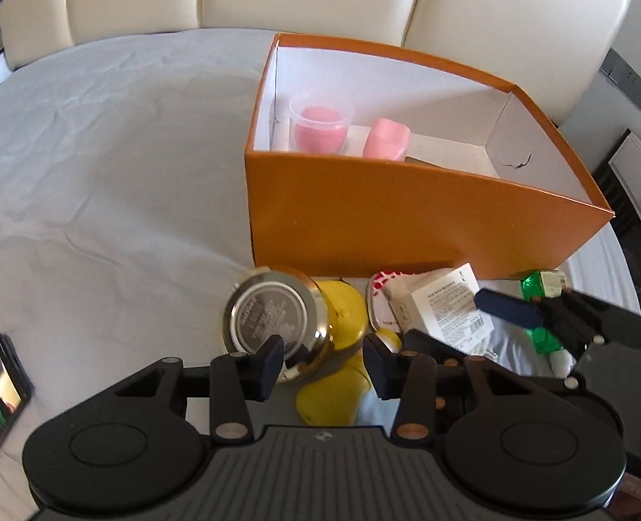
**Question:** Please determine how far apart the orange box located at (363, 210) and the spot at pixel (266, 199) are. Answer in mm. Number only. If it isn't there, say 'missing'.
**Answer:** 53

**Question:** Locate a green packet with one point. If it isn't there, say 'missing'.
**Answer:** (543, 280)

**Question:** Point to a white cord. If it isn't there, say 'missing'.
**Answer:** missing

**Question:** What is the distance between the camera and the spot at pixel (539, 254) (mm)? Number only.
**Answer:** 214

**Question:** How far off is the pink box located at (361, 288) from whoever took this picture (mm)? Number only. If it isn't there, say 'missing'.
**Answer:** missing

